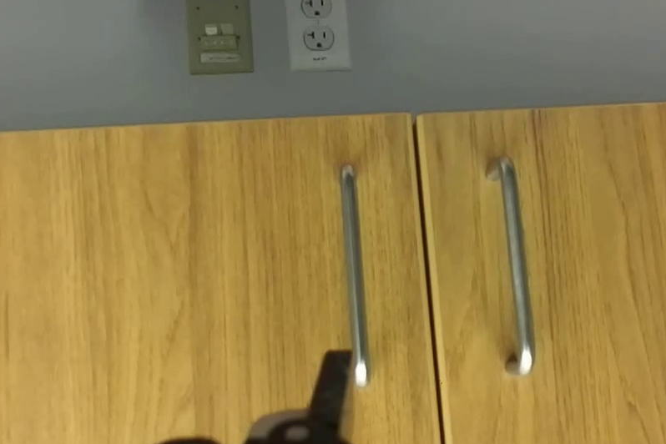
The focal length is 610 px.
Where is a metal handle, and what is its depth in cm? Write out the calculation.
Location: (502, 169)
Edge pixels: (501, 158), (523, 374)
Size in the image = √((523 − 501)² + (374 − 158)²) = 217 px
Actual size ≈ 10.4 cm
Distance = focal length × actual size / size in the image = 610 × 10.4 / 217 = 29.2 cm
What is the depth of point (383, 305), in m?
0.31
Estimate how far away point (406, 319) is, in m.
0.31
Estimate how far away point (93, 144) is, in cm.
30.8
